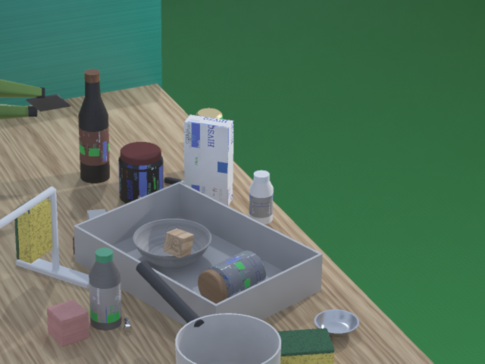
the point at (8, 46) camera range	11.9 ft
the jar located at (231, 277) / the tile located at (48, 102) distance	2.0 ft
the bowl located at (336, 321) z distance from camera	9.5 ft
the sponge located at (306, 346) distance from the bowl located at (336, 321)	0.5 ft
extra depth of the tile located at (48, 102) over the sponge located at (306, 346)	1.7 ft
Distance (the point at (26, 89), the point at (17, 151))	1.0 ft
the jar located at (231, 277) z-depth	9.6 ft
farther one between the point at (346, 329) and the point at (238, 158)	The point at (238, 158)
